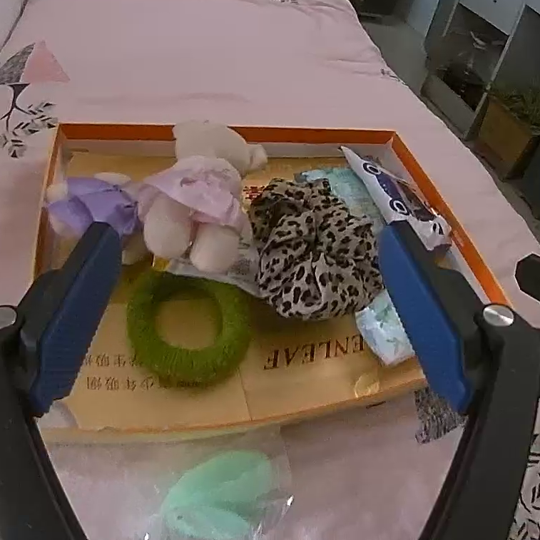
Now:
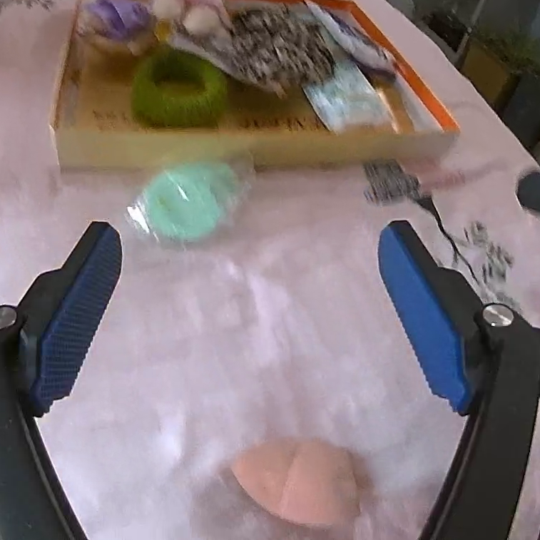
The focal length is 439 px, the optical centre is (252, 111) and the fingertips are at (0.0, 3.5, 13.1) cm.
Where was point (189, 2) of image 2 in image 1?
[197, 225]
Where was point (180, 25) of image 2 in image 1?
[185, 260]
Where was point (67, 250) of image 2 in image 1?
out of view
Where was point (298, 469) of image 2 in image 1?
out of view
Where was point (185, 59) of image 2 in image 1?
[192, 280]
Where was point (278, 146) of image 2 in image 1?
[318, 413]
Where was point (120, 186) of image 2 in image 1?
[125, 471]
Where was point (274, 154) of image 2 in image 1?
[310, 414]
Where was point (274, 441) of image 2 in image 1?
out of view
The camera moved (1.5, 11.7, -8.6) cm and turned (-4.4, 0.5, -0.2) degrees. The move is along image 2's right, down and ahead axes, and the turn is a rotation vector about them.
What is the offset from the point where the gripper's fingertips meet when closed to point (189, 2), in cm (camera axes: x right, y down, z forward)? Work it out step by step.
Match in image 1: (197, 225)
Lens distortion: small
Corrected for the turn = (197, 225) rotated by (4.4, -0.5, 0.2) degrees = (194, 190)
Shift in y = 190 − 2 = 188 px
Pixels from centre = 190 − 111 = 79 px
Depth = (focal length × move down − pixels from centre × move ahead) / shift = (439 × 11.7 − 79 × (-8.6)) / 188 = (5136.3 − (-679.4)) / 188 = 5815.7 / 188 = 30.9 cm
Right of the camera ≈ -4.6 cm
Down from the camera ≈ -7.9 cm
Offset = (right, down, depth) − fingertips = (-4.6, -7.9, 30.9) − (0.0, 3.5, 13.1) = (-4.6, -11.4, 17.8) cm
Between the fingers? no
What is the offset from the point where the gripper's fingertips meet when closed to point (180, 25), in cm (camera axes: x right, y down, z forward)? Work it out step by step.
Match in image 1: (185, 260)
Lens distortion: small
Corrected for the turn = (185, 260) rotated by (4.4, -0.5, 0.2) degrees = (182, 223)
Shift in y = 223 − 25 = 198 px
Pixels from centre = 223 − 111 = 112 px
Depth = (focal length × move down − pixels from centre × move ahead) / shift = (439 × 11.7 − 112 × (-8.6)) / 198 = (5136.3 − (-963.2)) / 198 = 6099.5 / 198 = 30.8 cm
Right of the camera ≈ -5.2 cm
Down from the camera ≈ -6.2 cm
Offset = (right, down, depth) − fingertips = (-5.2, -6.2, 30.8) − (0.0, 3.5, 13.1) = (-5.2, -9.7, 17.7) cm
Between the fingers? no
